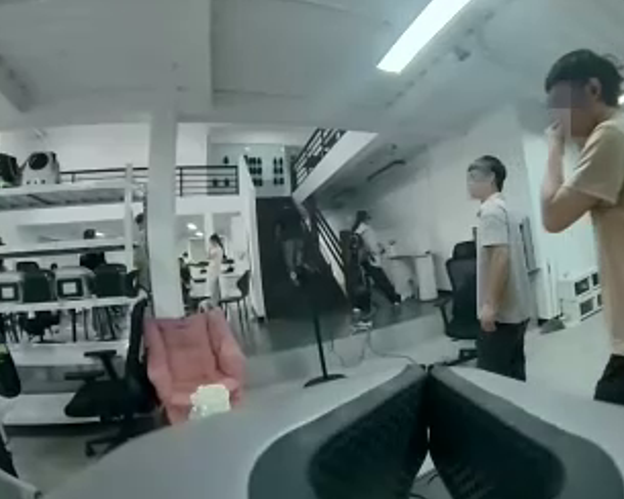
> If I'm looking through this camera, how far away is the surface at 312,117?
approximately 321.0 centimeters
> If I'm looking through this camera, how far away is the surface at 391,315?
approximately 389.7 centimeters
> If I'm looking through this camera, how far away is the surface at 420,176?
approximately 454.9 centimeters
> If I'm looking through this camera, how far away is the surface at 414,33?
approximately 152.6 centimeters
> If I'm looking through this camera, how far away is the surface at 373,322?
approximately 380.3 centimeters
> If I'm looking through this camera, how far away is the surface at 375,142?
approximately 396.0 centimeters
